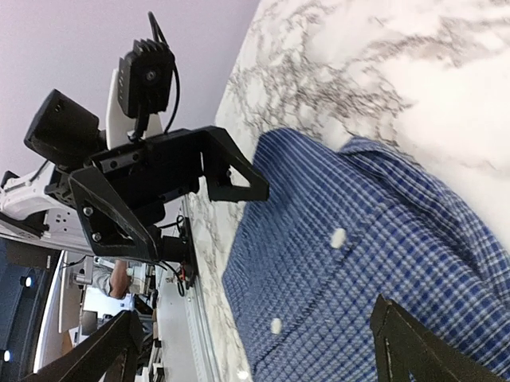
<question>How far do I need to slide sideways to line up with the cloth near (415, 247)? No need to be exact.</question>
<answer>Approximately 8 centimetres to the right.</answer>
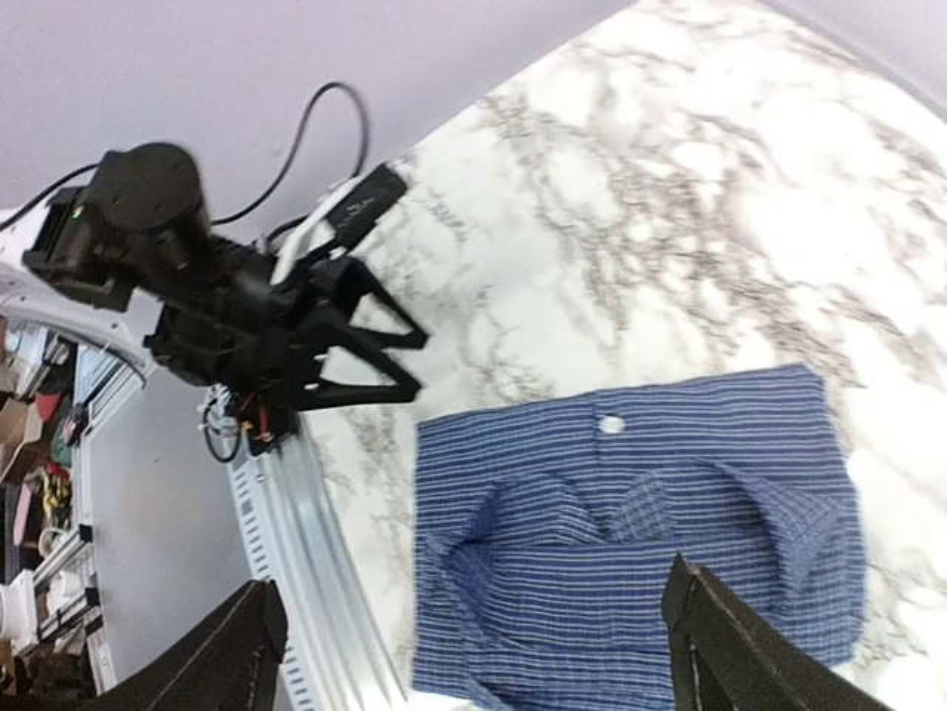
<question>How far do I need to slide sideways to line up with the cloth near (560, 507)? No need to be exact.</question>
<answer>Approximately 7 centimetres to the right.</answer>
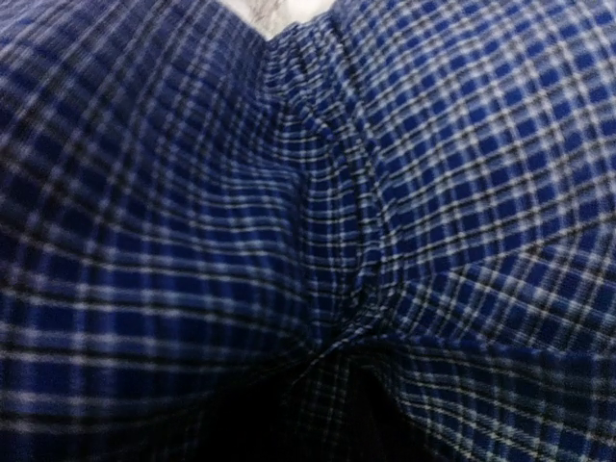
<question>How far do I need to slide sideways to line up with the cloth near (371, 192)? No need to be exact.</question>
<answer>Approximately 2 centimetres to the right.</answer>
